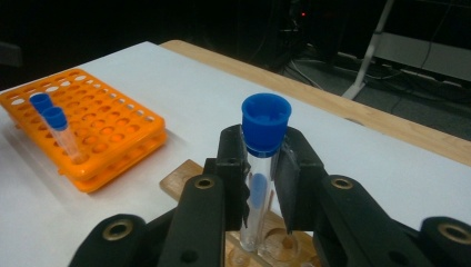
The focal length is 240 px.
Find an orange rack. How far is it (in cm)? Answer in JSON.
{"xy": [118, 130], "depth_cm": 30.1}
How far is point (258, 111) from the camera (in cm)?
7.4
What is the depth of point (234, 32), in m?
1.540
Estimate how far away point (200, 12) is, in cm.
151.7
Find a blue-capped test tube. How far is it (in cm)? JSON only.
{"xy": [266, 107], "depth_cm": 7.4}
